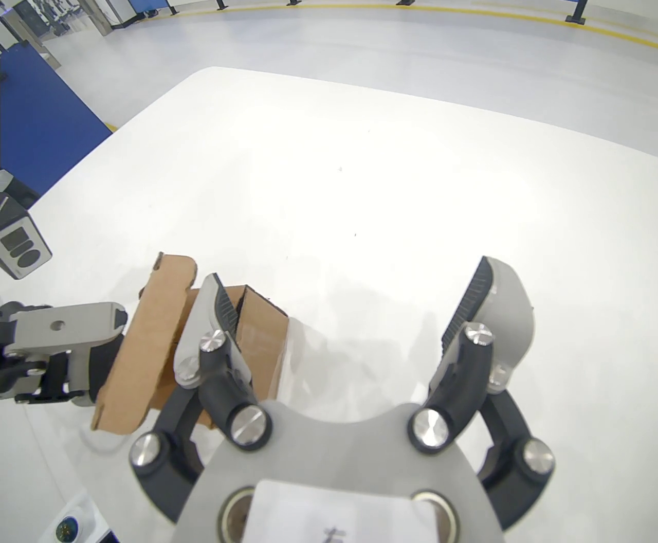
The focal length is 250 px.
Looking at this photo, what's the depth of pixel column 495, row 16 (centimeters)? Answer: 189.7cm
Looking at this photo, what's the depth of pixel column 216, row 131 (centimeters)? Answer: 41.3cm
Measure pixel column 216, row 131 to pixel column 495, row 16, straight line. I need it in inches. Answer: 110.2in
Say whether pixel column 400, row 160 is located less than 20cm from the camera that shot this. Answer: no
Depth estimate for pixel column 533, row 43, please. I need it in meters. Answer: 1.610m
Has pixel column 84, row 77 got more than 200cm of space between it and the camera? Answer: yes
